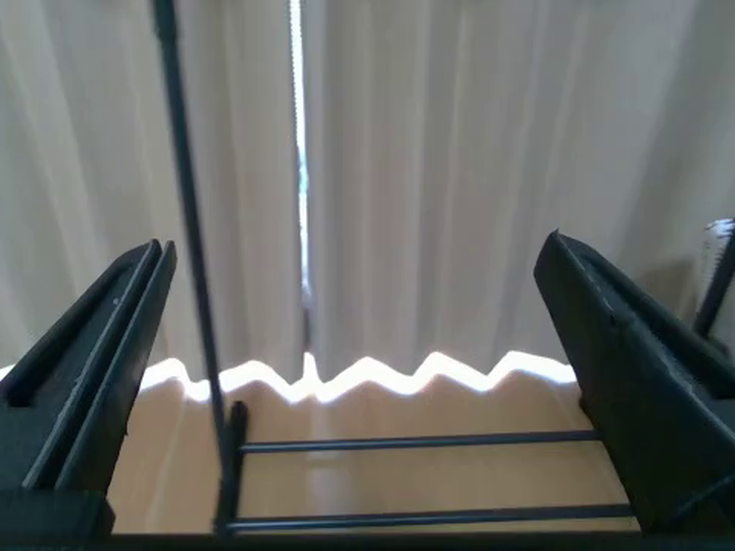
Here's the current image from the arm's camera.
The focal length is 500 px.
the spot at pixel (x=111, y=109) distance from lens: 79.7 centimetres
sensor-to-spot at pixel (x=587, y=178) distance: 94.7 centimetres
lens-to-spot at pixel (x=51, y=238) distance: 91.1 centimetres
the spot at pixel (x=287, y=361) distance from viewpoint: 107.9 centimetres
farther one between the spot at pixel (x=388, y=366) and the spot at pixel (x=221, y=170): the spot at pixel (x=388, y=366)
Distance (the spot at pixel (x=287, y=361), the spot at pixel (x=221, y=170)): 43.7 centimetres
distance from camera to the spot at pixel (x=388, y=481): 91.1 centimetres
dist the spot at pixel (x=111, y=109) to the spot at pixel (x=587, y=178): 84.8 centimetres
